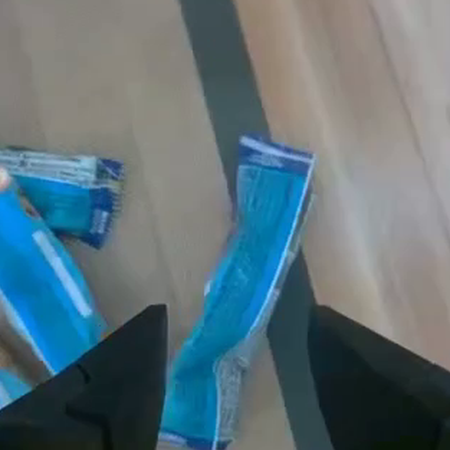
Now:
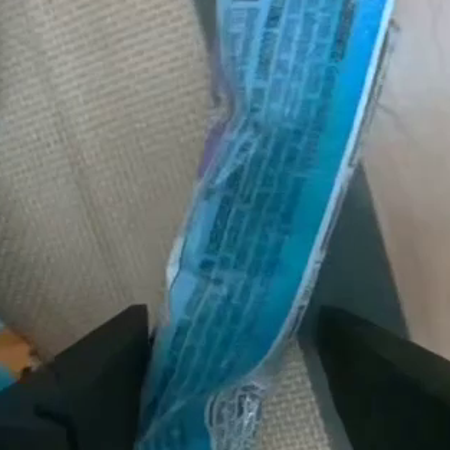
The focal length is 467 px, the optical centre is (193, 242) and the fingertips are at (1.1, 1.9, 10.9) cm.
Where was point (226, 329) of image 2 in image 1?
[229, 320]
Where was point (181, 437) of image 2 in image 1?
[204, 378]
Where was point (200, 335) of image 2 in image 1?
[217, 321]
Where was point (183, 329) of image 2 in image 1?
[209, 316]
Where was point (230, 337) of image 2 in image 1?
[231, 324]
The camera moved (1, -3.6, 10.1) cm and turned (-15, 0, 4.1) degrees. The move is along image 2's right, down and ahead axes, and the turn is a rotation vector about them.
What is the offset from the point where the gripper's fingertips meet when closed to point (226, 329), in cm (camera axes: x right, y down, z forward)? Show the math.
Same point in image 1: (229, 320)
Lens distortion: small
With the camera's turn undone = (229, 320) rotated by (15, 0, -4.1) degrees = (230, 194)
Disparity in y = 194 - 329 = -135 px
Pixels from centre = 194 - 242 = -48 px
Depth = (focal length × move down - pixels from centre × move ahead) / disparity = (467 × (-3.6) - (-48) × 10.1) / (-135) = (-1681.2 - (-484.8)) / (-135) = -1196.4 / (-135) = 8.9 cm
Right of the camera = (x - centre x) × depth / focal length = (226 - 193) × 8.9 / 467 = 0.6 cm
Down from the camera = (y - centre y) × depth / focal length = (329 - 242) × 8.9 / 467 = 1.7 cm
From the fingertips = (right, down, depth) - fingertips = (0.6, 1.7, 8.9) - (1.1, 1.9, 10.9) = (-0.5, -0.2, -2.0) cm
Is that point where the fingertips would close? yes
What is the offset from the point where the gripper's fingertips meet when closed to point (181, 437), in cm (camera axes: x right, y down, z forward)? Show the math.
Same point in image 1: (204, 378)
Lens distortion: small
With the camera's turn undone = (204, 378) rotated by (15, 0, -4.1) degrees = (209, 251)
Disparity in y = 251 - 437 = -186 px
Pixels from centre = 251 - 242 = 9 px
Depth = (focal length × move down - pixels from centre × move ahead) / disparity = (467 × (-3.6) - 9 × 10.1) / (-186) = (-1681.2 - 90.9) / (-186) = -1772.1 / (-186) = 9.5 cm
Right of the camera = (x - centre x) × depth / focal length = (181 - 193) × 9.5 / 467 = -0.2 cm
Down from the camera = (y - centre y) × depth / focal length = (437 - 242) × 9.5 / 467 = 4.0 cm
From the fingertips = (right, down, depth) - fingertips = (-0.2, 4.0, 9.5) - (1.1, 1.9, 10.9) = (-1.3, 2.1, -1.4) cm
Is that point where the fingertips would close? maybe
